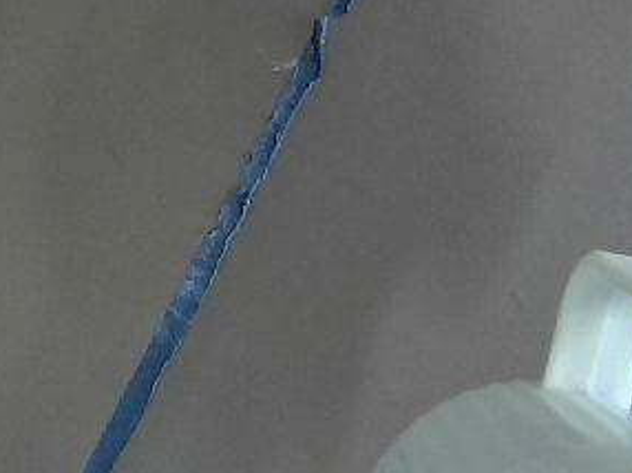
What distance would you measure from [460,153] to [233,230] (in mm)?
84

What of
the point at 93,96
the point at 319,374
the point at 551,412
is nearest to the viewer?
the point at 551,412

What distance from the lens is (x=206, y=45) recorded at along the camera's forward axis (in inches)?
13.40

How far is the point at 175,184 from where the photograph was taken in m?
0.353

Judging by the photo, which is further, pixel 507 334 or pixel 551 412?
pixel 507 334

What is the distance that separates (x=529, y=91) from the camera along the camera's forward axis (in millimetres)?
351

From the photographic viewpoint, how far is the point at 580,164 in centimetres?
35.9

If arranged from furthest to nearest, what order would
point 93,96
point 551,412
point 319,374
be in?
point 319,374 > point 93,96 > point 551,412

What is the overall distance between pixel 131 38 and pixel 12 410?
0.461 feet

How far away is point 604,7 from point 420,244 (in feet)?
0.334

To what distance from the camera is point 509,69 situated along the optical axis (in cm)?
34.9

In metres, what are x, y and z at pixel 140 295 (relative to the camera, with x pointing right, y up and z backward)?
(-0.062, -0.021, -0.363)

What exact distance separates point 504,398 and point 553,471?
5.8cm

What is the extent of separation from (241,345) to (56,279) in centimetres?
6.9

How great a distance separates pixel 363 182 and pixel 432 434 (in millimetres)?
155

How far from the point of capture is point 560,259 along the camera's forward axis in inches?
14.51

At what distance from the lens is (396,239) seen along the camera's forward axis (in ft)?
1.191

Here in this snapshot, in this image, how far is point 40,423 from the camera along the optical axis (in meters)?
0.374

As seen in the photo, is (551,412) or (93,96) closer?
(551,412)

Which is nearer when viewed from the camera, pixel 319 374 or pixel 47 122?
pixel 47 122

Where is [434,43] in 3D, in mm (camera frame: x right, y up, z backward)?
(40, 65, -344)

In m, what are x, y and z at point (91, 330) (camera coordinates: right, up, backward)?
(-0.079, -0.033, -0.365)

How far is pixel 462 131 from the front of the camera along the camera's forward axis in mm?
353
